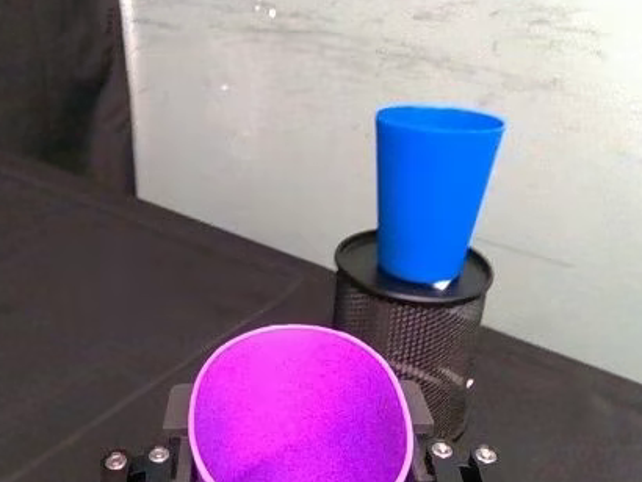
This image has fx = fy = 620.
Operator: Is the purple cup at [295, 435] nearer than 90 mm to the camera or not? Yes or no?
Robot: No.
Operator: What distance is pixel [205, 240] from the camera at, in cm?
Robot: I'd say 57.8 cm.
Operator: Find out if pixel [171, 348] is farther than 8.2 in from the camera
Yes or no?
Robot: Yes.
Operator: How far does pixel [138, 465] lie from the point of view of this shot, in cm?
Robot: I'd estimate 13.7 cm.
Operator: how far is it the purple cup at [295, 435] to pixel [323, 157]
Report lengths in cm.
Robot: approx 69.5 cm
